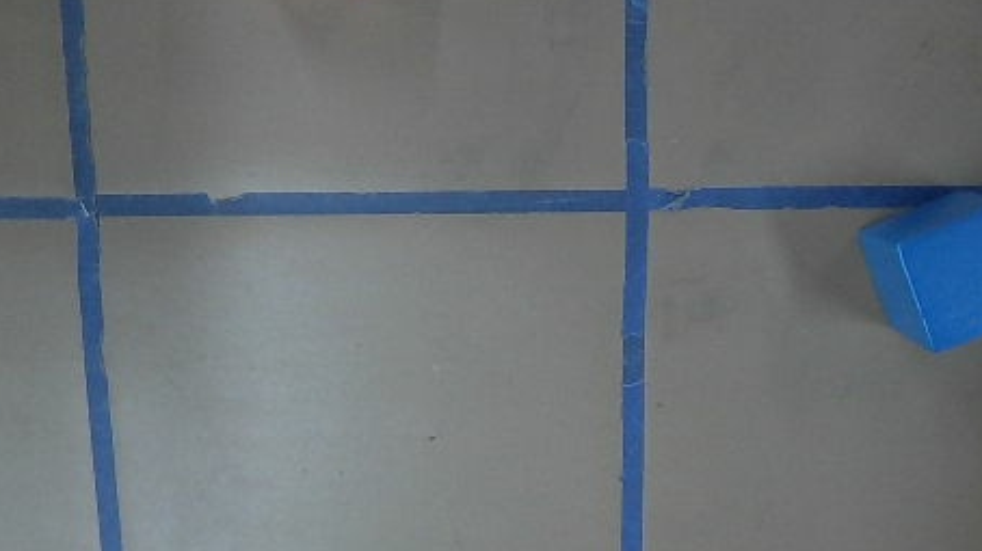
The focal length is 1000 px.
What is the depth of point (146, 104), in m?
0.438
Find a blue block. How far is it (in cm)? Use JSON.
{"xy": [948, 264], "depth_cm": 39.8}
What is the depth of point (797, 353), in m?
0.456
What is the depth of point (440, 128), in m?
0.439
